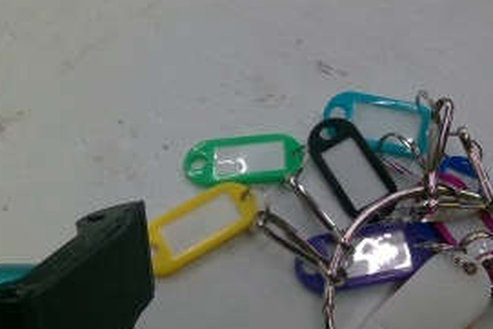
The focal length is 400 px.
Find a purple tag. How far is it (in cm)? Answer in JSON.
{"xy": [370, 255], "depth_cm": 13.9}
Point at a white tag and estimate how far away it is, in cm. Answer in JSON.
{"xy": [424, 315], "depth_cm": 12.4}
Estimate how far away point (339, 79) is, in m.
0.19
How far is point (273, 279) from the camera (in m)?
0.14
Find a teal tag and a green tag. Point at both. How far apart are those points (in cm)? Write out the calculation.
Teal tag: at (375, 115), depth: about 17.3 cm
Green tag: at (244, 159), depth: about 16.1 cm
Gap across the image: about 5.9 cm
Depth gap = 17.3 - 16.1 = 1.2 cm
Distance = sqrt(gap across the image^2 + depth gap^2) = sqrt(5.9^2 + 1.2^2) = 6.0 cm
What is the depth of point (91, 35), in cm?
19.8
